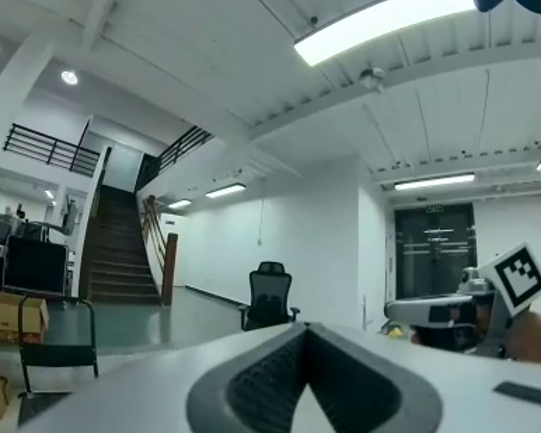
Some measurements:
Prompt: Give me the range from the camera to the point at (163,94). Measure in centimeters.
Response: Roughly 196.1 centimeters.

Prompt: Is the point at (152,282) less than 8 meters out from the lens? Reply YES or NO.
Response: YES

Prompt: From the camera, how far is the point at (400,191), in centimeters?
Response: I'd estimate 398.5 centimeters.

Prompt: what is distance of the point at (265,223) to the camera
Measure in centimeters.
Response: 404.4 centimeters, roughly.

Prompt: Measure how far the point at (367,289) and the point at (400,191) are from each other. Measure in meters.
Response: Straight line: 2.414 meters.

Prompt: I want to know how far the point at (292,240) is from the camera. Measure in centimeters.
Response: Depth: 350.5 centimeters.

